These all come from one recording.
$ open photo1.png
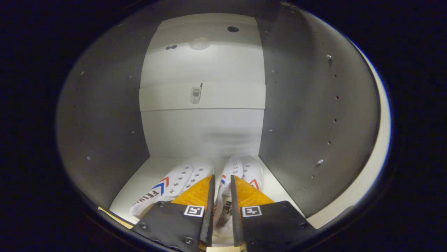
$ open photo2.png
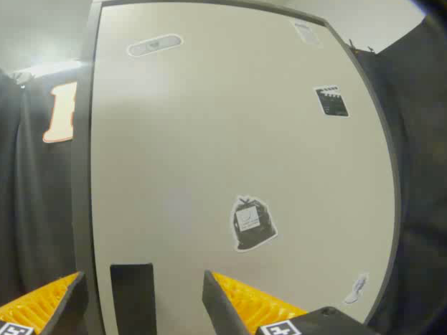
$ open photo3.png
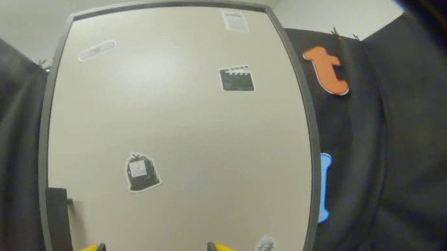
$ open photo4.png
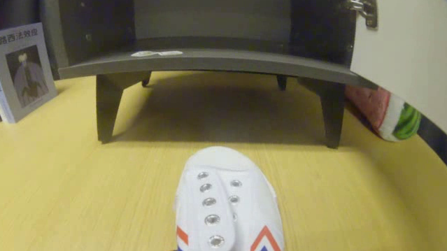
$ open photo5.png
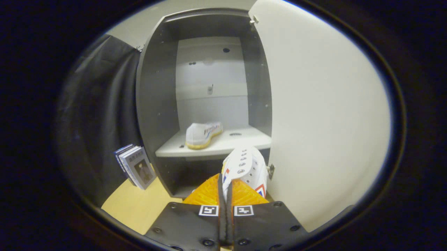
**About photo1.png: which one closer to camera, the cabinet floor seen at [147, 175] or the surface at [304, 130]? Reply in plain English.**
Of the cabinet floor seen at [147, 175] and the surface at [304, 130], the shallower in depth is the surface at [304, 130].

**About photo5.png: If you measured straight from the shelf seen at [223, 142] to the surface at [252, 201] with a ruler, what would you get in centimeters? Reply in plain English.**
The distance of the shelf seen at [223, 142] from the surface at [252, 201] is about 24.9 cm.

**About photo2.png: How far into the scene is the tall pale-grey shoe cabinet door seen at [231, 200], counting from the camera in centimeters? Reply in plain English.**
The distance between the camera and the tall pale-grey shoe cabinet door seen at [231, 200] comes out to 17.1 cm.

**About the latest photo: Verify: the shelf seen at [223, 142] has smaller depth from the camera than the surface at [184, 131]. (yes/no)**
Yes.

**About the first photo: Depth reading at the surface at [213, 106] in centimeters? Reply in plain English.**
The distance between the lens and the surface at [213, 106] is 26.1 cm.

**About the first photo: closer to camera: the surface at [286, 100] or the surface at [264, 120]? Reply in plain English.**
The surface at [286, 100] and the surface at [264, 120] differ in depth, and the closer of them is the surface at [286, 100].

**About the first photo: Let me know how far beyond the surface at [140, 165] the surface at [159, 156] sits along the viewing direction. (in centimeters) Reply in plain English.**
The distance from the camera to the surface at [159, 156] exceeds that to the surface at [140, 165] by 5.9 cm.

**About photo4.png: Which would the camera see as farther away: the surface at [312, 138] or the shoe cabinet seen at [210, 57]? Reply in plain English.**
Given the surface at [312, 138] and the shoe cabinet seen at [210, 57], the farther one from the lens is the surface at [312, 138].

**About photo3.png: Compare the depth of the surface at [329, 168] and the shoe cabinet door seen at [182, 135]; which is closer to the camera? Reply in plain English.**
For the surface at [329, 168] versus the shoe cabinet door seen at [182, 135], closer to the camera is the shoe cabinet door seen at [182, 135].

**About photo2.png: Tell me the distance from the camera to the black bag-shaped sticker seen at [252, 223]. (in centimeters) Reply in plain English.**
From where the picture was taken, the black bag-shaped sticker seen at [252, 223] is about 17.2 cm away.

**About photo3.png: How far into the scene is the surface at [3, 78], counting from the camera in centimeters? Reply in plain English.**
The surface at [3, 78] appears at a camera distance of 49.1 cm.

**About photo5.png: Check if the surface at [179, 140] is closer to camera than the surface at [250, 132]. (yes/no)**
Yes.

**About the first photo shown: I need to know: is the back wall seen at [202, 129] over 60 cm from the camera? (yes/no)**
No.

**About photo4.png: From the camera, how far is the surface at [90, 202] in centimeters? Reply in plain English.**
The distance between the camera and the surface at [90, 202] comes out to 20.4 cm.

